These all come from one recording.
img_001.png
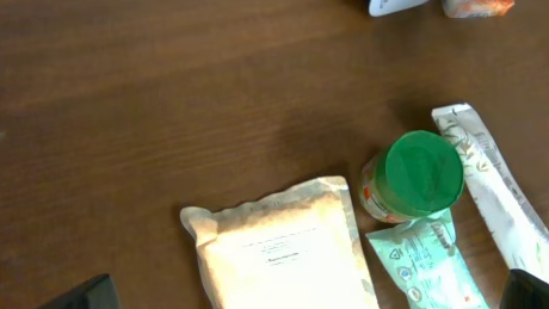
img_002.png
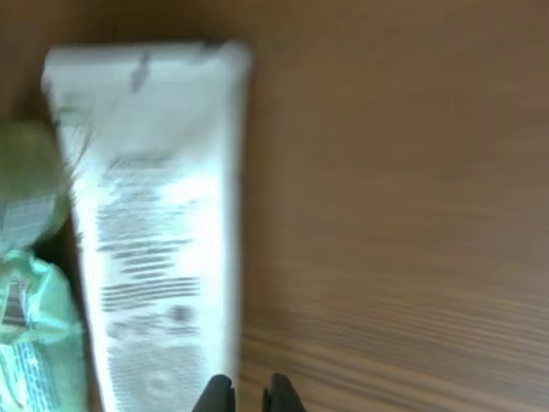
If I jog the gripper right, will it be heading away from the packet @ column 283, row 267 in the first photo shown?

Yes

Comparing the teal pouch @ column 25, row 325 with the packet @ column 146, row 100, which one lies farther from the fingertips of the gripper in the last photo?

The teal pouch

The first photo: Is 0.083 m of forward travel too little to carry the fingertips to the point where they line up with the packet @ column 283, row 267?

Yes

